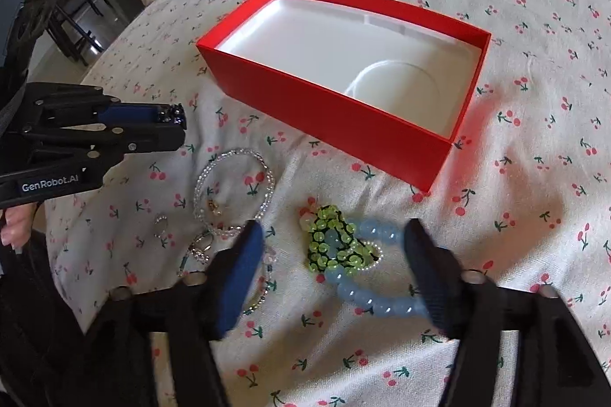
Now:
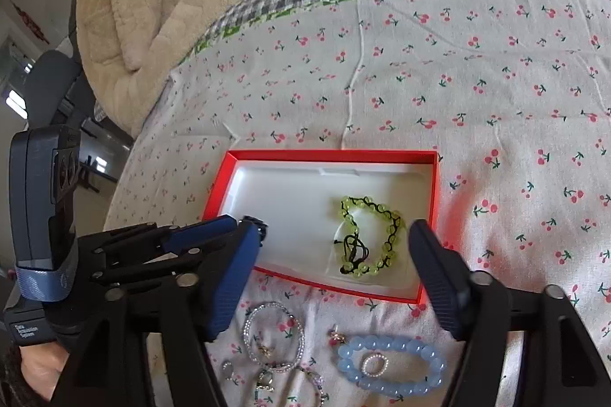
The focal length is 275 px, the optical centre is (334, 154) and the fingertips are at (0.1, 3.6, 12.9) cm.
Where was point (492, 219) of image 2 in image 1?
[514, 131]
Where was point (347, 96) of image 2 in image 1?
out of view
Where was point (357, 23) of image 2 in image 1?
out of view
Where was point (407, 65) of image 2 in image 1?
out of view
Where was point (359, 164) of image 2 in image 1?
[408, 24]
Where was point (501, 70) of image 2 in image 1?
[543, 24]
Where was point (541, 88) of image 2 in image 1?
[574, 54]
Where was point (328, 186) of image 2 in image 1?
[366, 38]
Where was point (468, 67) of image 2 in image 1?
[514, 9]
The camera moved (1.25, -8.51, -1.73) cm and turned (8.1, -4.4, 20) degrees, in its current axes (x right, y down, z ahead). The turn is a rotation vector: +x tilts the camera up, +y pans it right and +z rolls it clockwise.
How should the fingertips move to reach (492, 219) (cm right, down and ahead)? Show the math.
Match in image 1: (514, 131)
Lens distortion: too large to triangulate
Estimated depth ≈ 17.2 cm
Right of the camera ≈ 11.5 cm
Down from the camera ≈ 4.8 cm
From the fingertips = (right, down, depth) − fingertips = (11.5, 4.8, 17.2) − (0.1, 3.6, 12.9) = (11.4, 1.2, 4.3) cm
Between the fingers? no
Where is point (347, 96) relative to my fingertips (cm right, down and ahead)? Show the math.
Match in image 1: out of view, so can't triangulate
Estimated depth ≈ 26.7 cm
Right of the camera = (x − centre x) × depth / focal length = (347 − 334) × 26.7 / 275 = 1.3 cm
Down from the camera = (y − centre y) × depth / focal length = (96 − 154) × 26.7 / 275 = -5.6 cm
From the fingertips = (right, down, depth) − fingertips = (1.3, -5.6, 26.7) − (0.1, 3.6, 12.9) = (1.2, -9.2, 13.8) cm
Between the fingers? no
